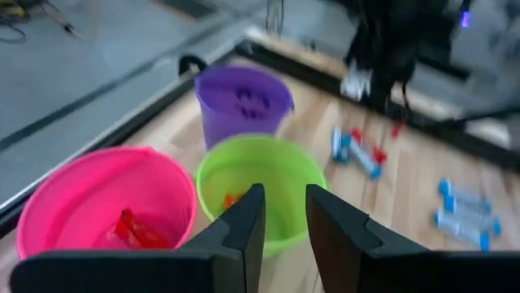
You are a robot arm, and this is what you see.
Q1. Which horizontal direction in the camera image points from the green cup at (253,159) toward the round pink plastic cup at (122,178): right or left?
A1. left

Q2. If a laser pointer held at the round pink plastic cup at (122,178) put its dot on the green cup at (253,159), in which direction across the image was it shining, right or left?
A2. right

